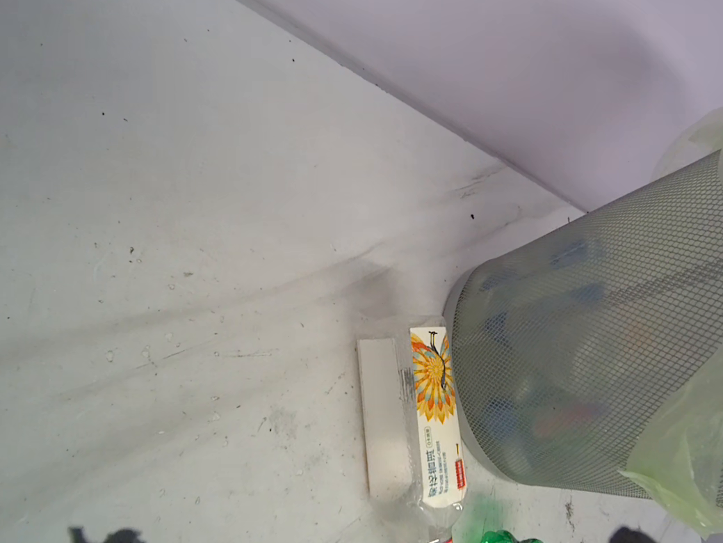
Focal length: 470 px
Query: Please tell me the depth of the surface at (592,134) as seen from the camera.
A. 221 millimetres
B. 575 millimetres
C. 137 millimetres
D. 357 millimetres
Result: B
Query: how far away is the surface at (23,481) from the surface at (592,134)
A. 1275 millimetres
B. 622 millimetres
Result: B
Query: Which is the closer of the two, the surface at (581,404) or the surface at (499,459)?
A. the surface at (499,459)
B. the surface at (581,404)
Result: B
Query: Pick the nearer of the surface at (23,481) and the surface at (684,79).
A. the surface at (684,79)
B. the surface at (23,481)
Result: B
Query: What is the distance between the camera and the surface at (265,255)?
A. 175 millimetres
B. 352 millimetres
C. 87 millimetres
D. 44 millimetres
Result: B
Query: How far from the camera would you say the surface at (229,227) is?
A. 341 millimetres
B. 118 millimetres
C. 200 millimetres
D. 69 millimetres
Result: A
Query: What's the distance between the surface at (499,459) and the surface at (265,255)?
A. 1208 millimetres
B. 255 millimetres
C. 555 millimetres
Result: B
